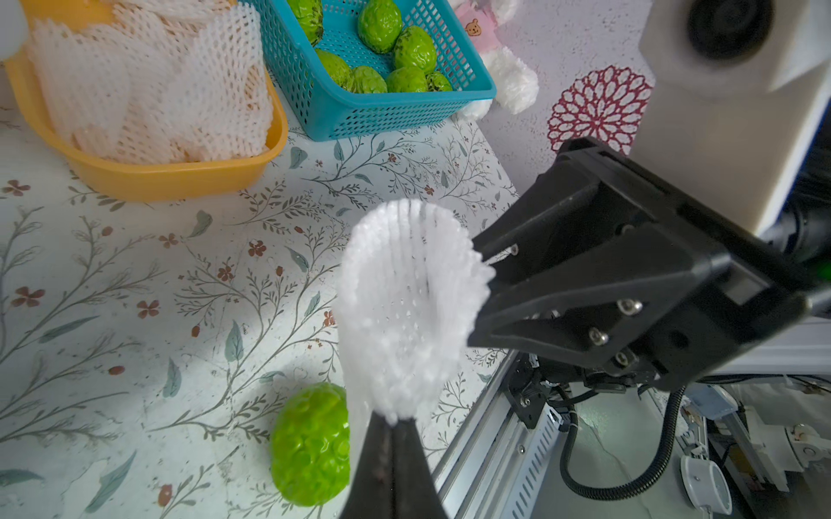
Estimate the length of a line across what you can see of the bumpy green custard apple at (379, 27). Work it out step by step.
Actual size ≈ 7.1 cm
Endpoints: (357, 27), (402, 27)
Size in the image = 402 - 357 = 45 px
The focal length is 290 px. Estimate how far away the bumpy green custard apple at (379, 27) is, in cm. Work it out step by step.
Distance = focal length × actual size / size in the image = 290 × 7.1 / 45 = 45.8 cm
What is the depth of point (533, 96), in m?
0.53
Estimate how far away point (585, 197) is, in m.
0.12
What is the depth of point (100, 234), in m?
0.21
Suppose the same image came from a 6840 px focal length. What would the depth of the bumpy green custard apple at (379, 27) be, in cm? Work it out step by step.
Distance = focal length × actual size / size in the image = 6840 × 7.1 / 45 = 1079.2 cm
